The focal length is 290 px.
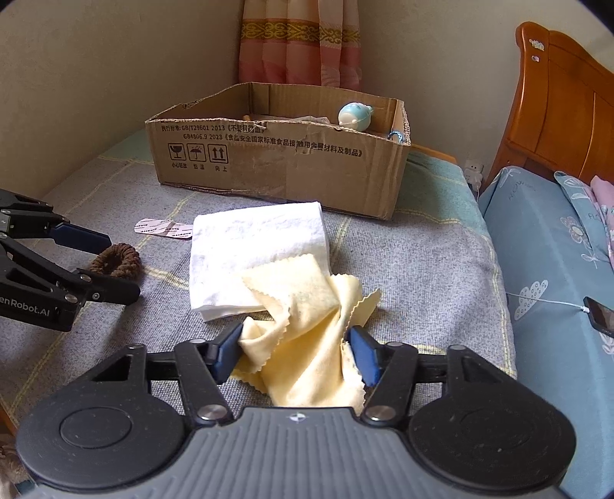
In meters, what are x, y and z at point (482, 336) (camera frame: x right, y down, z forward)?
(0.133, 0.052, 0.170)

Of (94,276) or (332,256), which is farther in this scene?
(332,256)

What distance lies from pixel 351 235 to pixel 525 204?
73.7 cm

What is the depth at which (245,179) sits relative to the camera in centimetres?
26.0

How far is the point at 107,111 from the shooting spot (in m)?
0.367

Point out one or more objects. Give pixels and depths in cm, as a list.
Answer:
- crumpled yellow cloth (307, 326): 13.0 cm
- white towel (253, 250): 19.6 cm

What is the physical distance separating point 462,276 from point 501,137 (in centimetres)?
114.1

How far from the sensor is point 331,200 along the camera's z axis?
0.252 meters

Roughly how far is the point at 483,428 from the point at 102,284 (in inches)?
7.53

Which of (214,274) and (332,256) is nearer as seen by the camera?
(214,274)

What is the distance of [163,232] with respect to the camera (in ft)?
0.766

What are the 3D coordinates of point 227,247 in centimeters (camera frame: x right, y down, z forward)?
(-5.0, -1.2, 19.9)

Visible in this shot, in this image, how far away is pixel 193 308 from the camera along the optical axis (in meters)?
0.163

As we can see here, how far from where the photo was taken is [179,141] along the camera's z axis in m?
0.245

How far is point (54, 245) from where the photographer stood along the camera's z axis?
216mm

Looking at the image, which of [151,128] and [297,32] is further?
[297,32]

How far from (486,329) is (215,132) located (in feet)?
0.907

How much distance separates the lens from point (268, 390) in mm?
124
